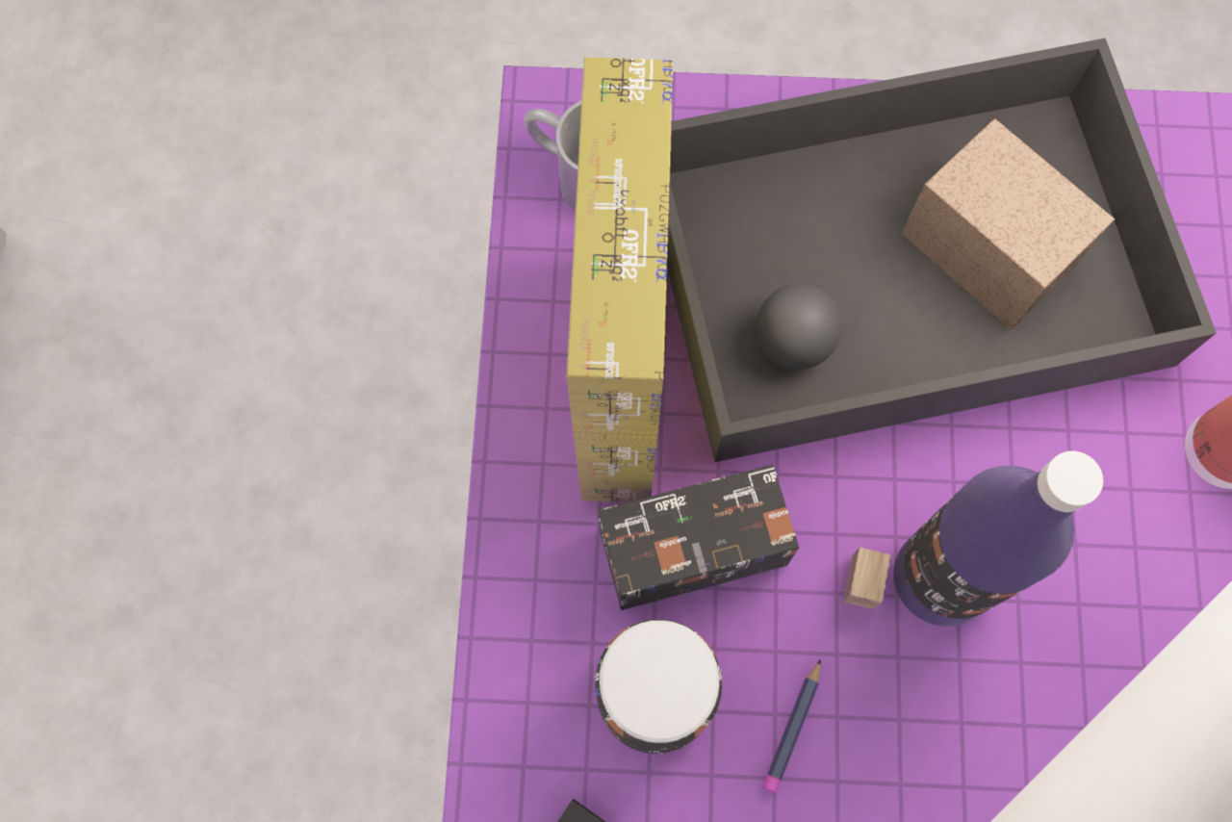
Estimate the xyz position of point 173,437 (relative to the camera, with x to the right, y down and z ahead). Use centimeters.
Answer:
(-67.9, 4.1, 199.7)

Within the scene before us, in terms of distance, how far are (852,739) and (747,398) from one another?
272 millimetres

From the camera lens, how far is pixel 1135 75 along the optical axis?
2.182m

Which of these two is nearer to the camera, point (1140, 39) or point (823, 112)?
point (823, 112)

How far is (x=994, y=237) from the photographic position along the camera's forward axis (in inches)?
38.46

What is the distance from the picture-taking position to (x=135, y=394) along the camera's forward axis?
2.018 metres

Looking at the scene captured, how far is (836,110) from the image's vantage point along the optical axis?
3.441ft

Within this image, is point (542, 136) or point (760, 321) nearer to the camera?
point (760, 321)

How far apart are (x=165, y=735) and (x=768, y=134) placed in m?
1.309

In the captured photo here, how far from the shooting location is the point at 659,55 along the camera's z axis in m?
2.196

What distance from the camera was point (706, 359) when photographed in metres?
0.966

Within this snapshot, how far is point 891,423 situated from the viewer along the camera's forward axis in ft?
3.357

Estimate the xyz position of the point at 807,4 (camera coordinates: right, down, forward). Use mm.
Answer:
(327, -696, 2225)

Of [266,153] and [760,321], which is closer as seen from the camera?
[760,321]

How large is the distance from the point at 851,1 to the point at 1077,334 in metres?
1.341

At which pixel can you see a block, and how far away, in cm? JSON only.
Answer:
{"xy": [866, 577], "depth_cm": 95.9}

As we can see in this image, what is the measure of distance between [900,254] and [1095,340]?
17.0 cm

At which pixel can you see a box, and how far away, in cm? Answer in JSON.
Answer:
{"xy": [1004, 223], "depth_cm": 98.0}

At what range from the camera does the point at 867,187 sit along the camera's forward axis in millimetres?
1088
